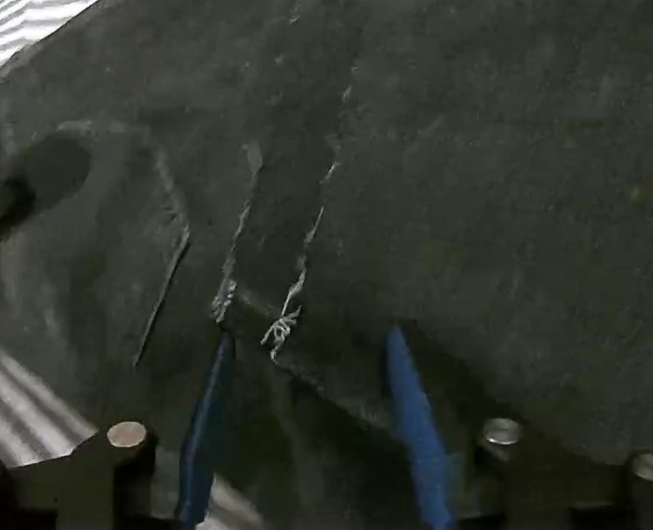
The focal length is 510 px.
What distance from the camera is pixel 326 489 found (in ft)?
0.447

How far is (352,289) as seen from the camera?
0.133 meters

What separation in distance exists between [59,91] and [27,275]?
0.105 metres

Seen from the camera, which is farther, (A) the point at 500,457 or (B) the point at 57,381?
(B) the point at 57,381

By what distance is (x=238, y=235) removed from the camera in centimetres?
17.1

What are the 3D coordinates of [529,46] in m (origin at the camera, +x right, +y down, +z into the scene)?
(0.056, -0.058, 0.124)

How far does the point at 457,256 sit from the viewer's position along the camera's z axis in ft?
0.412

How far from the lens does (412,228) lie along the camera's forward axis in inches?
5.29

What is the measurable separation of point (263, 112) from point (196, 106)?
0.037 meters

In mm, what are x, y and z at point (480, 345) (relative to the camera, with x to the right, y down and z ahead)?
(36, 20, 118)

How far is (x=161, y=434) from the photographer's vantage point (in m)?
0.078

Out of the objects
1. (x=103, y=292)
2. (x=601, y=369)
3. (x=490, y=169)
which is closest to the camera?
(x=601, y=369)

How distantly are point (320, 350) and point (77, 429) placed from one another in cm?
14.4

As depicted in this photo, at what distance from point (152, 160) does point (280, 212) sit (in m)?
0.074

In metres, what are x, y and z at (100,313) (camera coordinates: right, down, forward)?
(-0.098, 0.023, 0.210)

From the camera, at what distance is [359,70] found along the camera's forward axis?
0.153 m

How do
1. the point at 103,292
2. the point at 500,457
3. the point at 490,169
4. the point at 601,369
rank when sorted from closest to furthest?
1. the point at 500,457
2. the point at 601,369
3. the point at 490,169
4. the point at 103,292

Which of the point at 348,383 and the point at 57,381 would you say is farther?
the point at 57,381

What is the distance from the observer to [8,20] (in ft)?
1.343

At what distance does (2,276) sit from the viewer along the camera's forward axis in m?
0.259

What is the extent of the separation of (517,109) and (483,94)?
0.036 ft

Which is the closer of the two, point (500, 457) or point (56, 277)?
point (500, 457)

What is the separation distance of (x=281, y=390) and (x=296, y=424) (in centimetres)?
1.0
